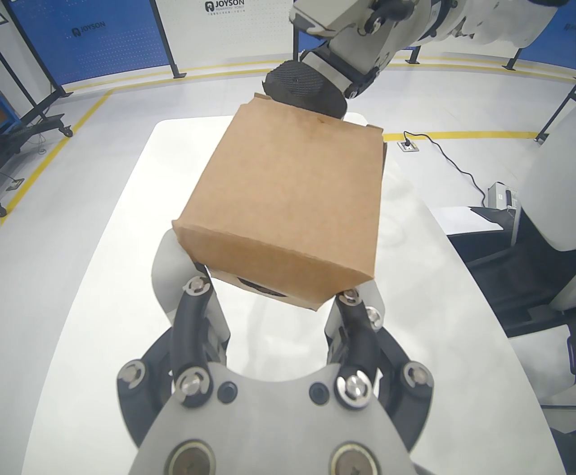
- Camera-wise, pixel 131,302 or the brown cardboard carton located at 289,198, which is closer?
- The brown cardboard carton located at 289,198.
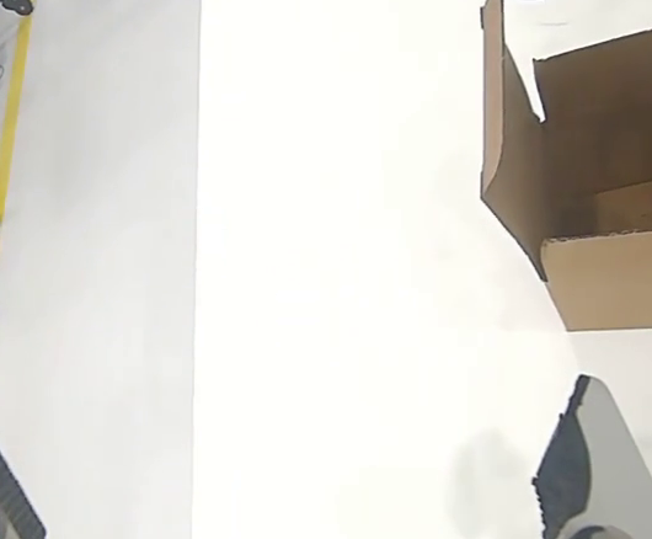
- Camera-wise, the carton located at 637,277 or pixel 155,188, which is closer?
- The carton located at 637,277.
